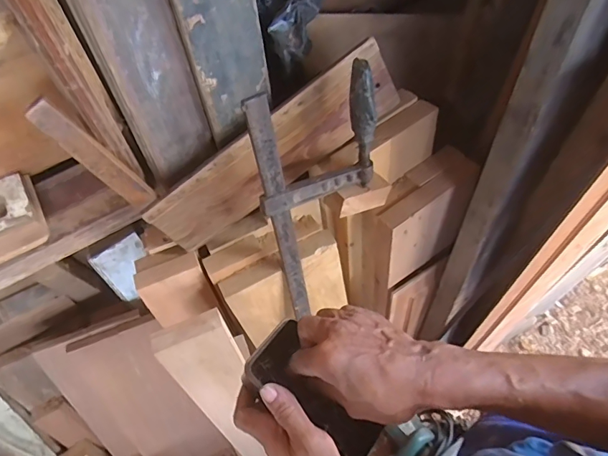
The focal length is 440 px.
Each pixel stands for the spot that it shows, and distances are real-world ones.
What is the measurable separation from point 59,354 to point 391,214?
2.320 feet

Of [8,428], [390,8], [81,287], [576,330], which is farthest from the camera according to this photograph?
[576,330]

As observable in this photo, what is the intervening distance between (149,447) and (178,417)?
127mm

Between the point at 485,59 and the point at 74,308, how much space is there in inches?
38.90

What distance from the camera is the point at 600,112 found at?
22.91 inches

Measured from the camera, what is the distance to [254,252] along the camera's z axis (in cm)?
70.3

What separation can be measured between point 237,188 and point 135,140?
0.162m

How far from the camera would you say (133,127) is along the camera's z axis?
580 millimetres

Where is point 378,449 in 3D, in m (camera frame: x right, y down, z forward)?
(0.200, 0.603, 1.219)

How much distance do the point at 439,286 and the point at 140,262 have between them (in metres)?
0.575

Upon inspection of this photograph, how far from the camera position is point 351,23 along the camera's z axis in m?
0.697

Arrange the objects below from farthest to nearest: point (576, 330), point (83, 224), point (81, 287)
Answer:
point (576, 330)
point (81, 287)
point (83, 224)

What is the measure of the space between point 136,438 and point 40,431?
0.790 ft

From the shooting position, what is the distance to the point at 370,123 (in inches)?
22.20

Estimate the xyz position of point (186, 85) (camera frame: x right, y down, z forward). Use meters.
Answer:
(-0.157, -0.189, 0.574)

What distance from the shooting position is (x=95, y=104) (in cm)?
49.7

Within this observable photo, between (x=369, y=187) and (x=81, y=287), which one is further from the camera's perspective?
(x=81, y=287)

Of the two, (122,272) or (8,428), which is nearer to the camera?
(122,272)

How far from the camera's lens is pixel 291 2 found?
60.3cm

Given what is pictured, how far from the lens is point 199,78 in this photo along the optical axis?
0.554 m

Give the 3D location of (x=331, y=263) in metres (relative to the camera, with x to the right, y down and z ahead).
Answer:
(0.046, 0.060, 0.754)

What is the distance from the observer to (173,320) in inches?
28.75

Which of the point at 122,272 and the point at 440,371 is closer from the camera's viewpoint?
the point at 440,371
